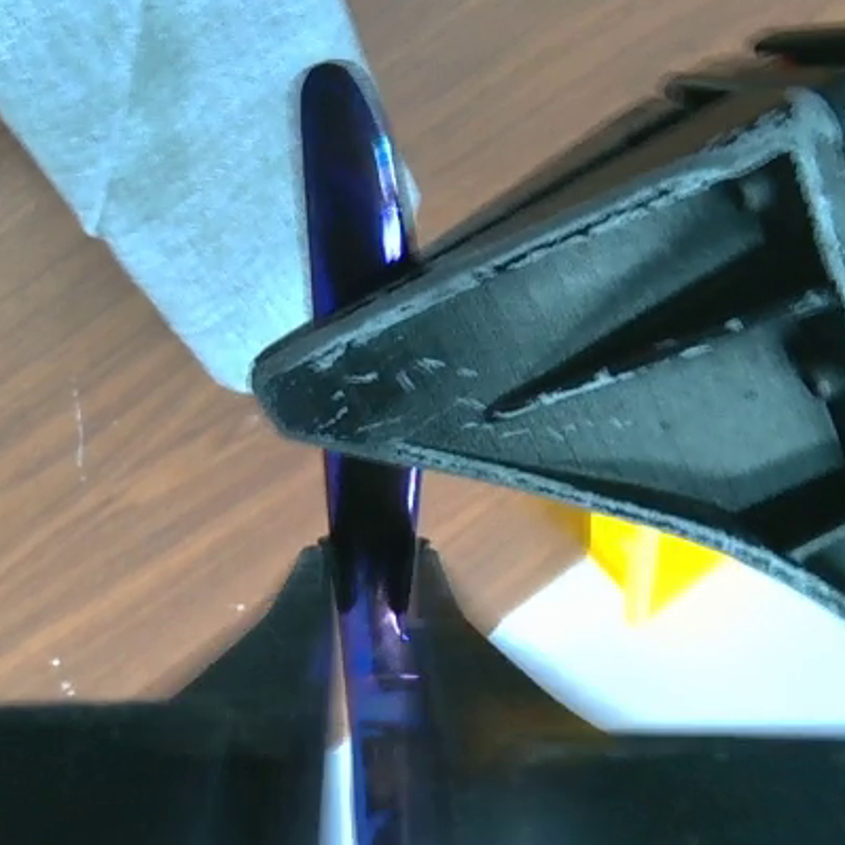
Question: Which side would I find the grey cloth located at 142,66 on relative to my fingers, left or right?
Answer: Left

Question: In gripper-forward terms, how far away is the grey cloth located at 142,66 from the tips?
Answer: 0.113 m

